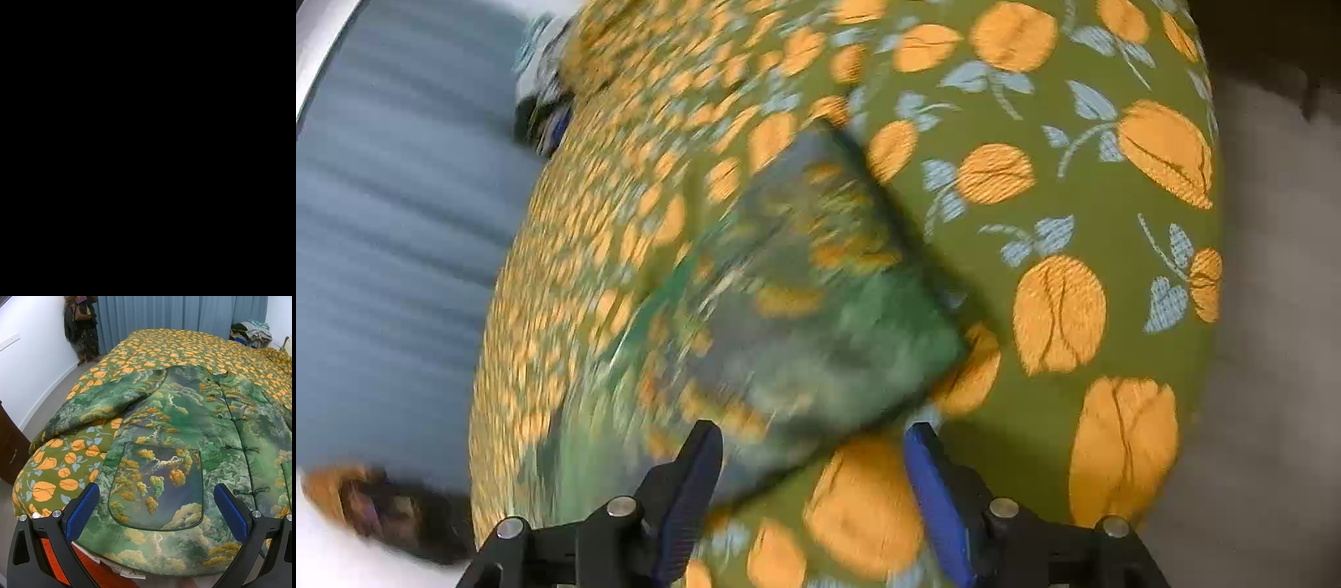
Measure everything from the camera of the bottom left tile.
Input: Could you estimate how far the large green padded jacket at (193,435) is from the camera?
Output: Roughly 260 millimetres from the viewpoint.
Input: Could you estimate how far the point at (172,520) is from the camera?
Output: Roughly 159 millimetres from the viewpoint.
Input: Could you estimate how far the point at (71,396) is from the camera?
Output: Roughly 431 millimetres from the viewpoint.
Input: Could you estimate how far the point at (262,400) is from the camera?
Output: Roughly 328 millimetres from the viewpoint.
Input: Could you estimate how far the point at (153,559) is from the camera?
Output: Roughly 124 millimetres from the viewpoint.
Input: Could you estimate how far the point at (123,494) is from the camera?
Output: Roughly 189 millimetres from the viewpoint.
